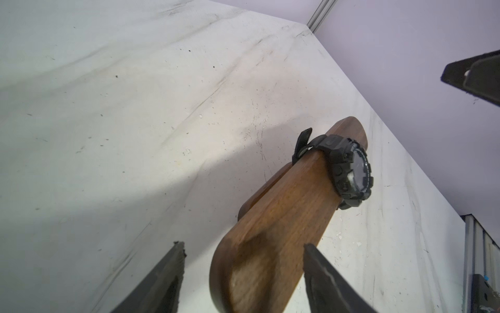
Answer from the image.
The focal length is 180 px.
(1) What's the distance from my viewpoint to the black round-faced watch seen at 349,170?
Solution: approx. 149 mm
(2) To grab the black round-faced watch seen at 349,170, do I steer left or right?
Solution: right
